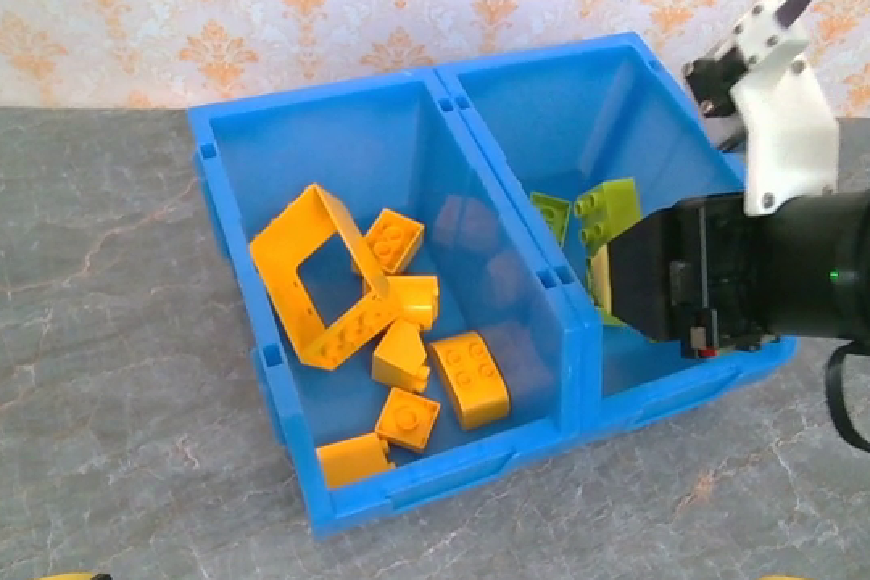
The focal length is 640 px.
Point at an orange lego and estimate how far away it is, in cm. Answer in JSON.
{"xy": [468, 369], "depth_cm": 39.9}
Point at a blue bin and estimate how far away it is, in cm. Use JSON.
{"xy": [443, 147], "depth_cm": 39.1}
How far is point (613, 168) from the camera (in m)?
0.48
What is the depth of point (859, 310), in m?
0.22
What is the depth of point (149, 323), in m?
0.42
